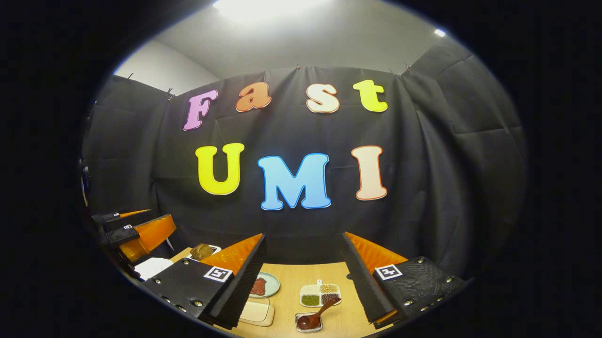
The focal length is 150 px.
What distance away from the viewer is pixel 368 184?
0.703m

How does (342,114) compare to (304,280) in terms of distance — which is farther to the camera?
(342,114)

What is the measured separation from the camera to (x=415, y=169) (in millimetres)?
656

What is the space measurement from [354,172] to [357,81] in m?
0.682

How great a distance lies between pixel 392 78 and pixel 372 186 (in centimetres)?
92.5

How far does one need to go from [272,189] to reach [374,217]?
554mm

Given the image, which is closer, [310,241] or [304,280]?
[304,280]

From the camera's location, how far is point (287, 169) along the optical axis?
0.726m

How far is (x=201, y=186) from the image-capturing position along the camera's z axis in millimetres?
729

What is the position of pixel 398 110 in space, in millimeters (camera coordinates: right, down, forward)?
(594, -433, 713)

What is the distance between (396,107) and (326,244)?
1.000 m

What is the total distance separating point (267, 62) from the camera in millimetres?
1103

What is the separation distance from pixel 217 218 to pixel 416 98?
1.513 meters

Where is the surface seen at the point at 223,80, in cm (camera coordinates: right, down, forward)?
(-55.3, -74.3, 76.2)

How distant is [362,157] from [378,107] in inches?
15.09

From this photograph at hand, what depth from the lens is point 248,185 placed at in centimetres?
72.9

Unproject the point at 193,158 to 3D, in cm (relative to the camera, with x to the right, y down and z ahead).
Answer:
(-65.7, -9.4, 73.5)

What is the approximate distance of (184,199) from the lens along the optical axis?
70.3 cm

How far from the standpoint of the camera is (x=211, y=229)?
2.365 ft

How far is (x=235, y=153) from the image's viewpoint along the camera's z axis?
73.3 cm
